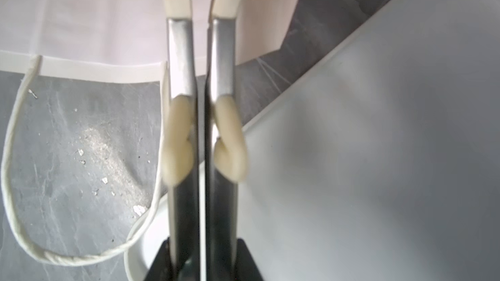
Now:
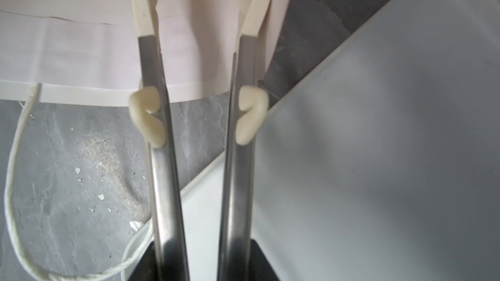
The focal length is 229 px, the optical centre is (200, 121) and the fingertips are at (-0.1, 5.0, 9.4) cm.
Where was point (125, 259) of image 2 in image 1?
[126, 242]
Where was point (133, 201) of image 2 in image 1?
[138, 185]
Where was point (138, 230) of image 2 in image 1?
[141, 215]
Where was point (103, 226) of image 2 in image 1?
[106, 209]
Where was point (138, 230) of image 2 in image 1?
[142, 215]
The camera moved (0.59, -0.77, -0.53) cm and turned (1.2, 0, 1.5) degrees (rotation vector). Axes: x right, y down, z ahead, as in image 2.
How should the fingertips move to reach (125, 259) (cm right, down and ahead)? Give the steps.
Match in image 1: (126, 242)
Lens distortion: small
With the camera's turn undone = (126, 242) rotated by (-1.2, 0, -1.5) degrees = (128, 250)
Shift in y = 250 - 259 = -9 px, too small to triangulate
Estimated depth ≈ 16.8 cm
Right of the camera ≈ -5.6 cm
Down from the camera ≈ 9.6 cm
Offset = (right, down, depth) - fingertips = (-5.6, 9.6, 16.8) - (-0.1, 5.0, 9.4) = (-5.5, 4.6, 7.4) cm
Between the fingers? no
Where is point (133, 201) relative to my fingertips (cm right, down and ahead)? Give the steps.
Match in image 1: (138, 185)
Lens distortion: small
With the camera's turn undone = (138, 185) rotated by (-1.2, 0, -1.5) degrees = (139, 192)
Shift in y = 192 - 201 = -9 px, too small to triangulate
Estimated depth ≈ 17.6 cm
Right of the camera ≈ -5.2 cm
Down from the camera ≈ 5.8 cm
Offset = (right, down, depth) - fingertips = (-5.2, 5.8, 17.6) - (-0.1, 5.0, 9.4) = (-5.1, 0.8, 8.2) cm
Between the fingers? no
